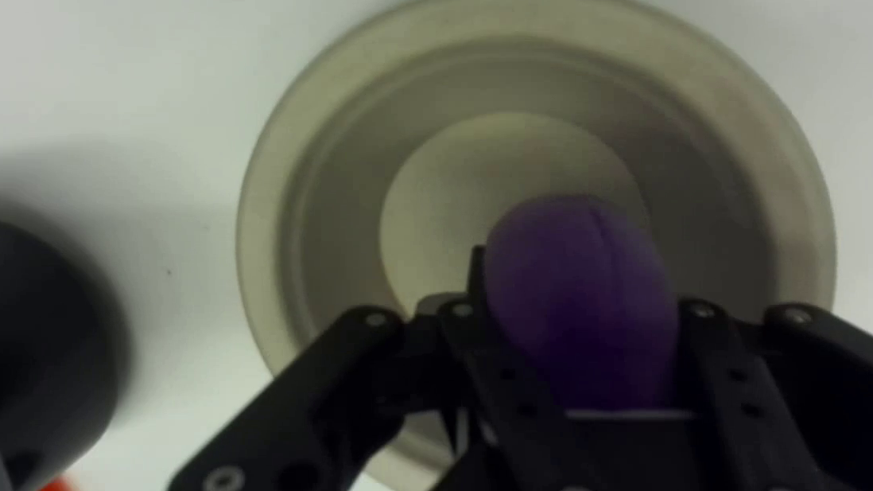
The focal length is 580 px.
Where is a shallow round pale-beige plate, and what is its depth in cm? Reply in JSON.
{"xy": [513, 92], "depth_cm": 16.1}
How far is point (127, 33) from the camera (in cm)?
18.7
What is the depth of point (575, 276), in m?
0.124
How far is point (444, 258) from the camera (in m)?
0.190
